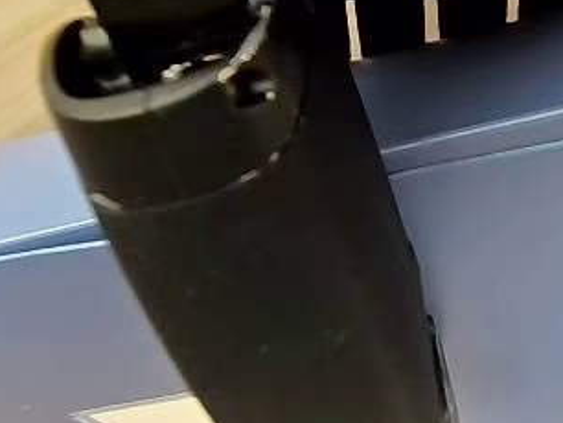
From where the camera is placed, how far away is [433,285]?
9.7 cm

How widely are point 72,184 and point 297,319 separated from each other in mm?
61

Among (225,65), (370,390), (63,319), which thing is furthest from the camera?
(63,319)

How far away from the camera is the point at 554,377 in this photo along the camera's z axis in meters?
0.109

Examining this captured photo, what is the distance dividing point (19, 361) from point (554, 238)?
0.390 feet

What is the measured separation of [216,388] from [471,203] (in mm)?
47

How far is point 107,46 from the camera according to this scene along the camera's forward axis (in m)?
0.065

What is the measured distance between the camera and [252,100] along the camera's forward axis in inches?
2.37

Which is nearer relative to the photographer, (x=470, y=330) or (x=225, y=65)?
(x=225, y=65)

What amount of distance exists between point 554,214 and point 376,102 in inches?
1.31

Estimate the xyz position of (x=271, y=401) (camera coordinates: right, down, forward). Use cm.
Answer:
(-0.1, 2.8, 8.9)

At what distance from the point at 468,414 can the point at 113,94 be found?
0.330 feet

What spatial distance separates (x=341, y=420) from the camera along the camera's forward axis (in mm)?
91

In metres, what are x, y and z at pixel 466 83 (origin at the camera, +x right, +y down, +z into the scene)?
(0.028, -0.020, 0.081)

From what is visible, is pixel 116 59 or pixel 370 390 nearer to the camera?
pixel 116 59

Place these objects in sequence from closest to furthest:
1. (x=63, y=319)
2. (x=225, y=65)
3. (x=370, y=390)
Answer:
1. (x=225, y=65)
2. (x=370, y=390)
3. (x=63, y=319)

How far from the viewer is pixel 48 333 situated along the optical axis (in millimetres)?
133

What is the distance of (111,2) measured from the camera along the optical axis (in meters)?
0.060

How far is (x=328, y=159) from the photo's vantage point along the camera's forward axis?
66 mm

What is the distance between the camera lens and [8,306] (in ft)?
0.423

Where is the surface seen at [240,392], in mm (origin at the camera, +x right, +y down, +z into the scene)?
(-5, 26, 89)
